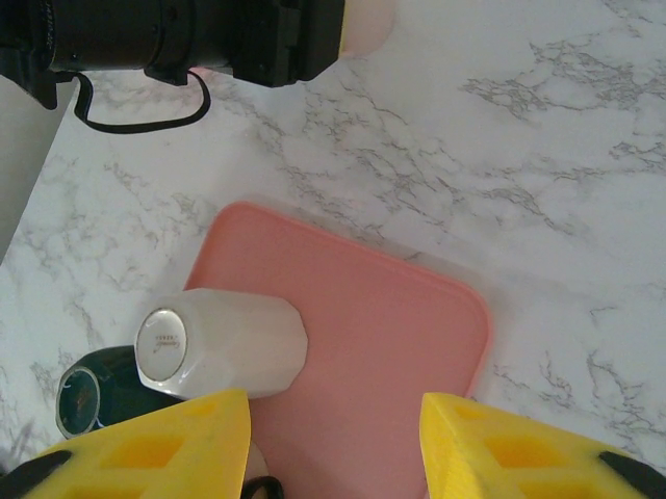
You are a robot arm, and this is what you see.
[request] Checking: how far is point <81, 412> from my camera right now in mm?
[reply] 274 millimeters
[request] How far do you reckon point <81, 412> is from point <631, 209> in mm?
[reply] 382 millimeters
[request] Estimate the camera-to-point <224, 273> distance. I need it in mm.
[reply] 386 millimeters
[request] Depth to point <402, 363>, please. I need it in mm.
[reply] 296 millimeters
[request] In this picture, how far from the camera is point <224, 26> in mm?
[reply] 219 millimeters
